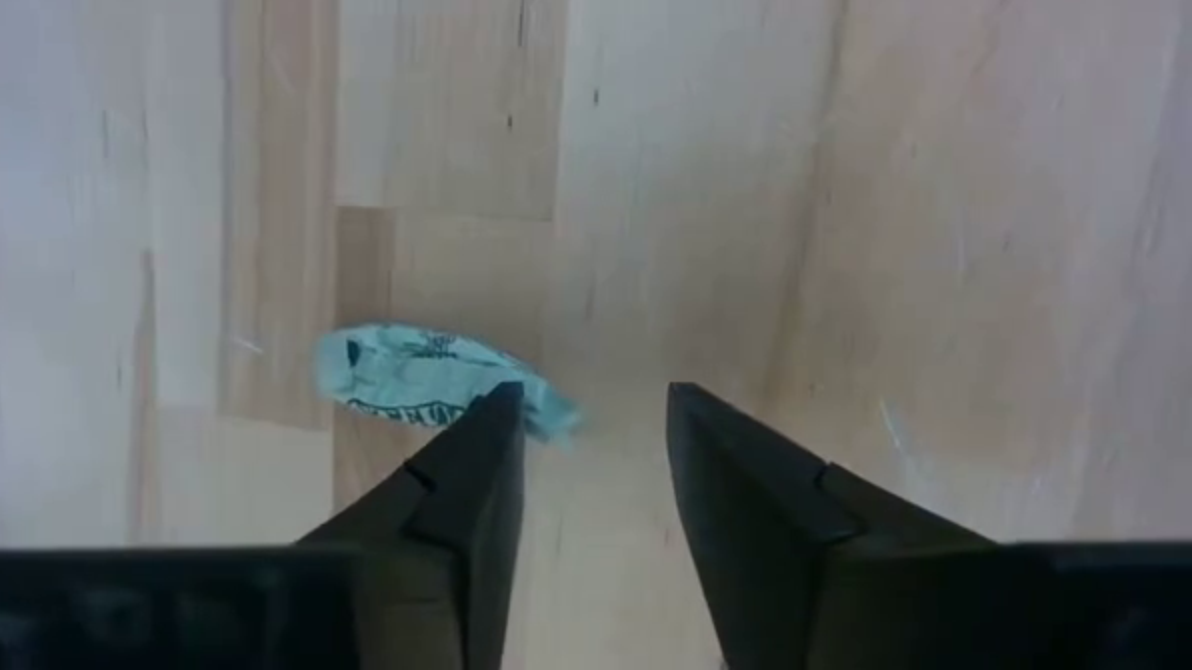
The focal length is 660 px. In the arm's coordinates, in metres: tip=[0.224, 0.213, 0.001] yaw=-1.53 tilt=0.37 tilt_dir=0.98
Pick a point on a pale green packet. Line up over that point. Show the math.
Pale green packet: at (407, 373)
Spot straight below the gripper: (621, 401)
Gap right in the image ≈ -0.037 m
Gap up in the image ≈ 0.005 m
Image right, in the arm's axes = (cos(yaw), sin(yaw)) = (cos(-1.53), sin(-1.53)) = (0.041, -0.999)
Image up, in the arm's axes = (-sin(yaw), cos(yaw)) = (0.999, 0.041)
Move = gap right × image right + gap up × image up = -0.037 × (0.041, -0.999) + 0.005 × (0.999, 0.041) = (0.003, 0.037) m
Target = tip + move = (0.224, 0.213) + (0.003, 0.037) = (0.227, 0.250) m
Distance to move = √(0.003² + 0.037²) = 0.037 m
Lined up already (within 0.02 m)? 0.037 ≥ 0.02, so no
